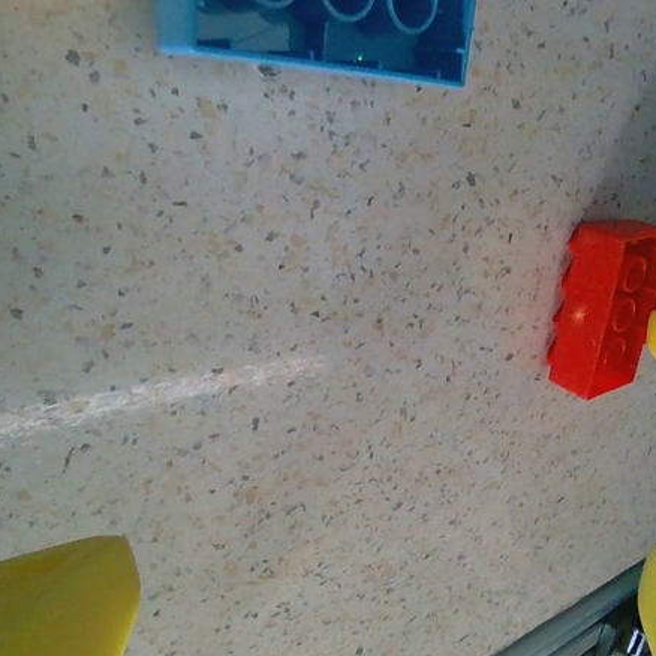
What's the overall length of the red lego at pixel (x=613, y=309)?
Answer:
In real life, the red lego at pixel (x=613, y=309) is about 2.7 in long.
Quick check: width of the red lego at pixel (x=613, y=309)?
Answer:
Width-wise, the red lego at pixel (x=613, y=309) comes in at 1.3 in.
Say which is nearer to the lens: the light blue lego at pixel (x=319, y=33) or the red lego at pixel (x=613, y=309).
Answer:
In the depth comparison of the light blue lego at pixel (x=319, y=33) and the red lego at pixel (x=613, y=309), the closer one is the light blue lego.
